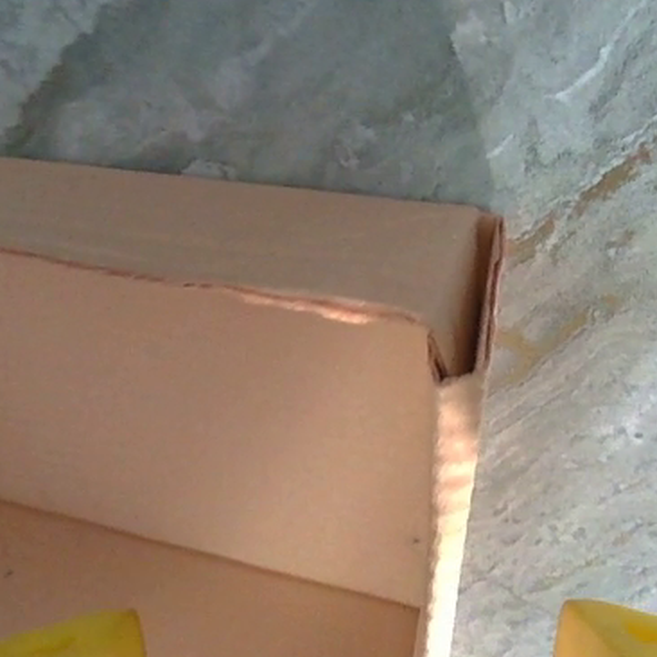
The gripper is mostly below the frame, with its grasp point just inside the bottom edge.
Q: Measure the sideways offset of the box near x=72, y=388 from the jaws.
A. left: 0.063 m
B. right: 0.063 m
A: A
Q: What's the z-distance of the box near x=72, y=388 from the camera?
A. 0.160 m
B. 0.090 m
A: A
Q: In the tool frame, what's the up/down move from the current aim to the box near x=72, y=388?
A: Up: 0.001 m
